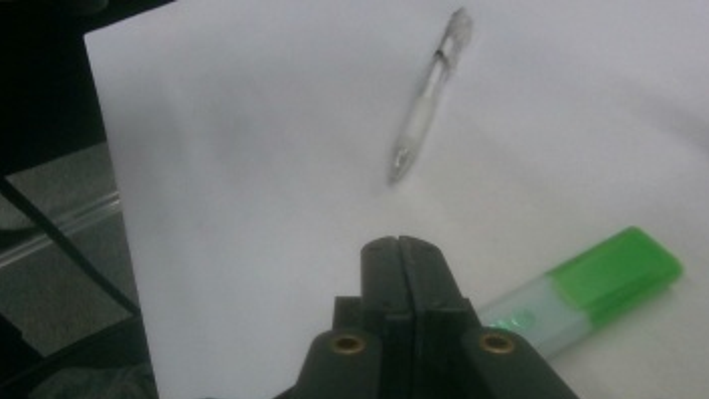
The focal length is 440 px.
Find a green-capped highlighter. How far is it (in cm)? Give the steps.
Pixel: (566, 303)
Endpoints: (564, 262), (599, 326)
Size in the image = √((599 − 564)² + (326 − 262)²) = 73 px
Real size ≈ 2.3 cm
Distance from the camera = focal length × real size / size in the image = 440 × 2.3 / 73 = 13.9 cm
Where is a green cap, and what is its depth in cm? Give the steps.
Pixel: (611, 277)
Endpoints: (598, 244), (635, 304)
Size in the image = √((635 − 598)² + (304 − 244)²) = 70 px
Real size ≈ 2.3 cm
Distance from the camera = focal length × real size / size in the image = 440 × 2.3 / 70 = 14.5 cm
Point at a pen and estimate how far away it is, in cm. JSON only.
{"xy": [458, 33], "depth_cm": 26.1}
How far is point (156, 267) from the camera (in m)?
0.201
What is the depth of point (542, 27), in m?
0.259
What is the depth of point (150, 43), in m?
0.335
